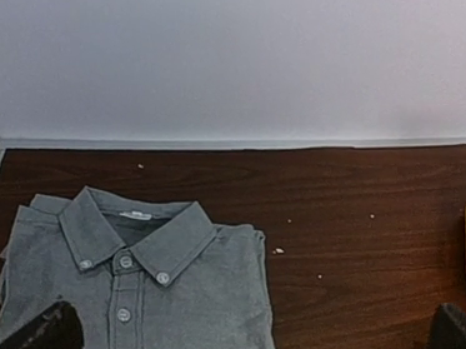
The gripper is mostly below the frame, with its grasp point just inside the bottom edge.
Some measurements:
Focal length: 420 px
sideways move to the cloth @ (166, 289): Left 8.2 cm.
axial distance tip to the cloth @ (166, 289): 20.2 cm.
